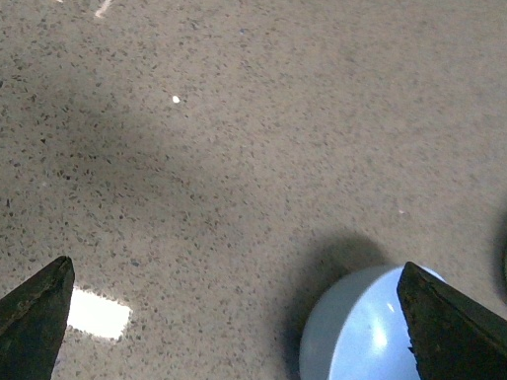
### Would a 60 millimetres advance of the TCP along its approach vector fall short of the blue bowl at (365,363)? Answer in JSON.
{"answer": true}

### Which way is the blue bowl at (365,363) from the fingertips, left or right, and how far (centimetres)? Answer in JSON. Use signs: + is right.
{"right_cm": 11.8}

